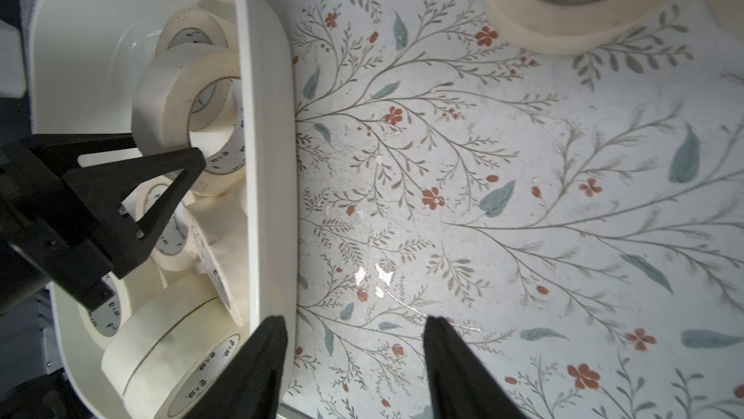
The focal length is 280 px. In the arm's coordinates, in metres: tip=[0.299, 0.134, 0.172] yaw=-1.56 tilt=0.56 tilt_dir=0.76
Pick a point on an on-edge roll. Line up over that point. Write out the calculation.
On-edge roll: at (193, 25)
Spot straight below the gripper: (432, 223)
Error right in the picture ≈ -0.239 m
Error up in the picture ≈ 0.178 m
Picture right, in the arm's axes = (cos(yaw), sin(yaw)) = (cos(-1.56), sin(-1.56)) = (0.011, -1.000)
Picture up, in the arm's axes = (-sin(yaw), cos(yaw)) = (1.000, 0.011)
Move = error right × picture right + error up × picture up = -0.239 × (0.011, -1.000) + 0.178 × (1.000, 0.011) = (0.175, 0.241) m
New position = tip + move = (0.299, 0.134) + (0.175, 0.241) = (0.474, 0.375) m
Distance to move = √(0.175² + 0.241²) = 0.298 m
Lined up already (within 0.02 m)? 0.298 ≥ 0.02, so no
